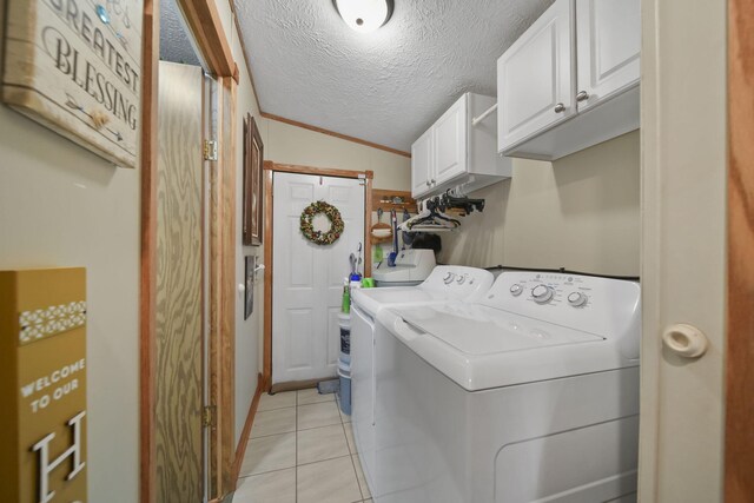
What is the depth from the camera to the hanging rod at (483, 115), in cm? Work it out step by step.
Edge pixels: (471, 124), (497, 106)
Physical size across the view ≈ 18.8 cm
Size in the image = √((497 - 471)² + (124 - 106)²) = 32 px
Focal length ≈ 270 px
Depth = focal length · physical size / size in the image = 270 · 18.8 / 32 = 158.6 cm
